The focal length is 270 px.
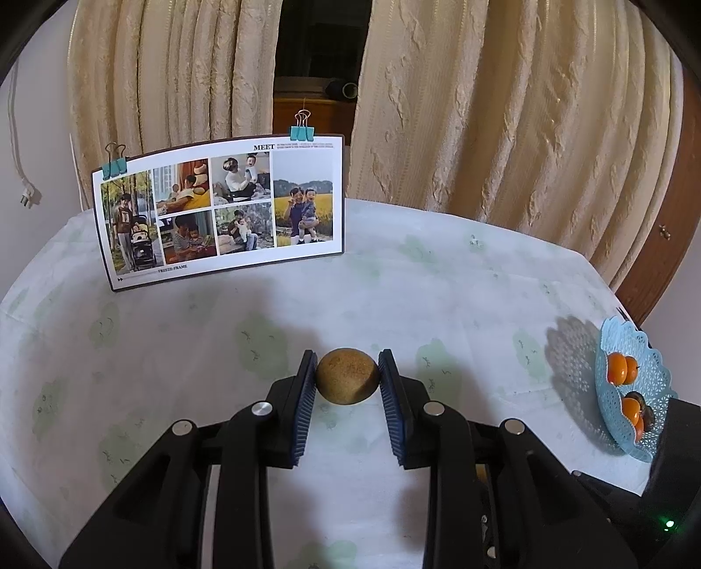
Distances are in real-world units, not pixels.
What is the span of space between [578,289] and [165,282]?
63.0 centimetres

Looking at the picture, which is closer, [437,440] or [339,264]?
[437,440]

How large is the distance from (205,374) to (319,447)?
10.5cm

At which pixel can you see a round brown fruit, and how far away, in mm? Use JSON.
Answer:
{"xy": [347, 375], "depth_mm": 108}

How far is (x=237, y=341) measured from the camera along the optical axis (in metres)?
0.215

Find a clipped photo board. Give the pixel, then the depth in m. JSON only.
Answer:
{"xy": [219, 210], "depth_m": 0.251}

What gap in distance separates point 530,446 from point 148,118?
765 mm

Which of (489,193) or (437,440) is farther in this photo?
(489,193)

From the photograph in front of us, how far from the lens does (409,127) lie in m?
0.501

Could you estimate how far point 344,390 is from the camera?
107 millimetres

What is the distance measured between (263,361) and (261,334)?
0.028 m

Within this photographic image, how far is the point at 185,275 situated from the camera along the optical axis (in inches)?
10.29

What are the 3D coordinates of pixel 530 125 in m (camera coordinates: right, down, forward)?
(0.465, -0.414, 0.471)

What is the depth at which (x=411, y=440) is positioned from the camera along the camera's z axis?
0.220ft

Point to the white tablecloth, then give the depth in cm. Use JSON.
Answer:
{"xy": [438, 298], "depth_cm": 28.8}

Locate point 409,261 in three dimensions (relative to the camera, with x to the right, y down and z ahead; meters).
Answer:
(0.078, -0.035, 0.334)

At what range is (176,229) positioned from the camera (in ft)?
0.782

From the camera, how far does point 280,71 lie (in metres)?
0.559

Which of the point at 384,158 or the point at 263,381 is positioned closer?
the point at 263,381

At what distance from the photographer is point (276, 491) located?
0.131 metres

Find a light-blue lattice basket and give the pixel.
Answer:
(649, 381)
